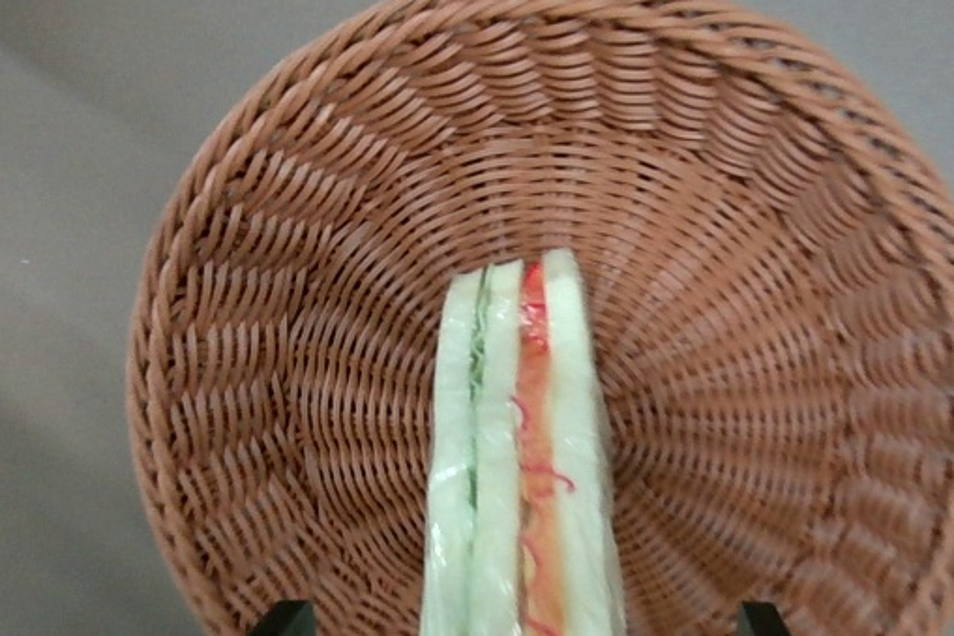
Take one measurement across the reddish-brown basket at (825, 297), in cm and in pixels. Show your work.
Physical span ≈ 29.2 cm
Opposite edges: (192, 605), (935, 175)
Apparent span = sqrt((935 - 192)^2 + (605 - 175)^2) = 858 px
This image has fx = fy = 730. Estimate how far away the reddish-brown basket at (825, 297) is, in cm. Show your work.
Distance from the camera = focal length * physical span / apparent span = 730 * 29.2 / 858 = 24.8 cm
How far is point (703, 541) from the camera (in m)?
0.29
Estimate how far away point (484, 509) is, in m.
0.20
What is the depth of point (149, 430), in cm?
25.5
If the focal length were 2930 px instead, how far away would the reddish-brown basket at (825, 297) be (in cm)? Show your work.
Distance from the camera = focal length * physical span / apparent span = 2930 * 29.2 / 858 = 99.7 cm
